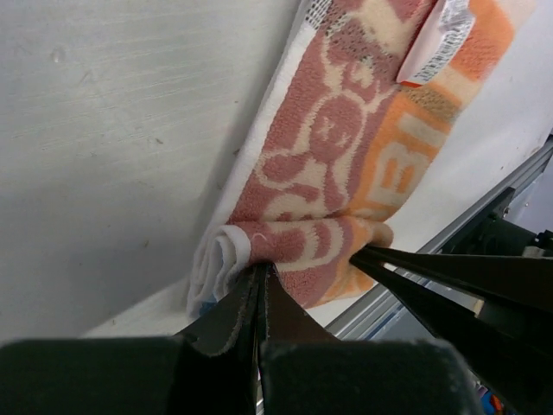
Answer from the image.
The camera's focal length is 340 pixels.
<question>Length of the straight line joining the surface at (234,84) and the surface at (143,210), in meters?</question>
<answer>0.055 meters</answer>
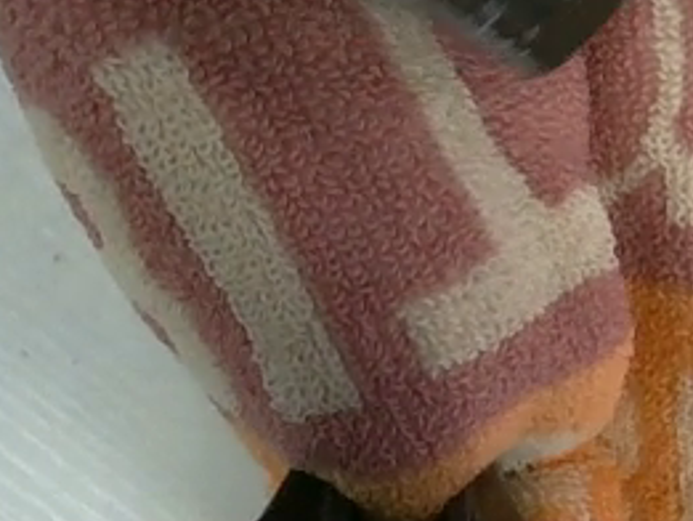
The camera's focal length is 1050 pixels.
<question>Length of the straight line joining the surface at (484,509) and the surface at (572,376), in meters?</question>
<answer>0.019 meters</answer>
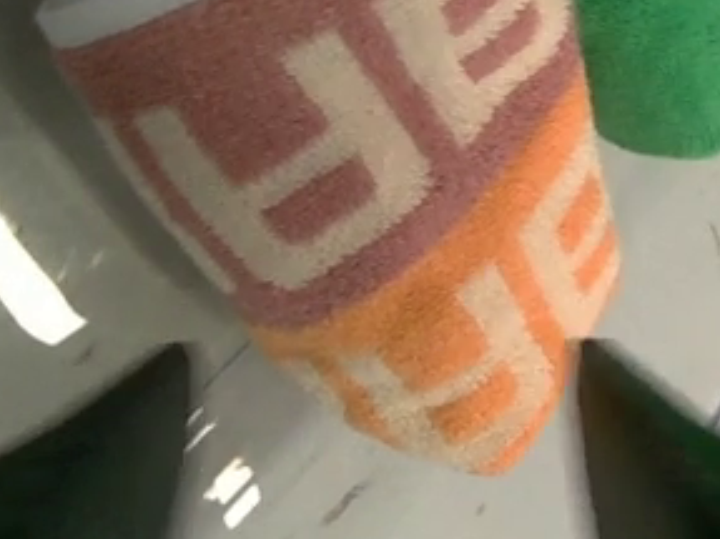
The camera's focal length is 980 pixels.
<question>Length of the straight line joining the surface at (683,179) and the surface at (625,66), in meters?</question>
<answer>0.145 meters</answer>
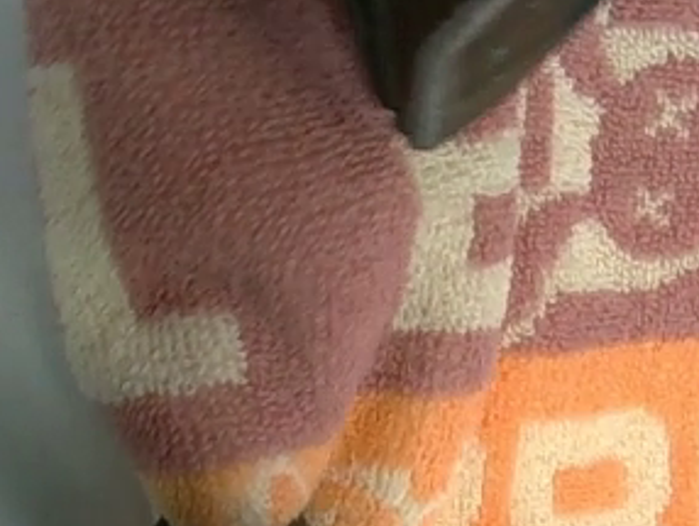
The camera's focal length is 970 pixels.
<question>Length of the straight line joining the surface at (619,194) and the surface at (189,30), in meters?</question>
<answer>0.077 meters</answer>
